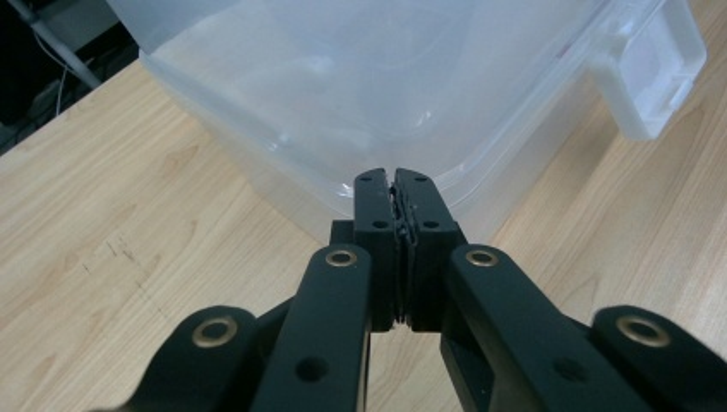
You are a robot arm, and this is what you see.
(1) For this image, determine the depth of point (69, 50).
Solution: 130.4 cm
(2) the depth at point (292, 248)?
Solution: 24.0 cm
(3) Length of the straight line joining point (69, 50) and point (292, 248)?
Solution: 156.6 cm
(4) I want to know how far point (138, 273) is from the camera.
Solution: 25.1 cm
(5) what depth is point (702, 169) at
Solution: 21.5 cm
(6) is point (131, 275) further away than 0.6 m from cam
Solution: no
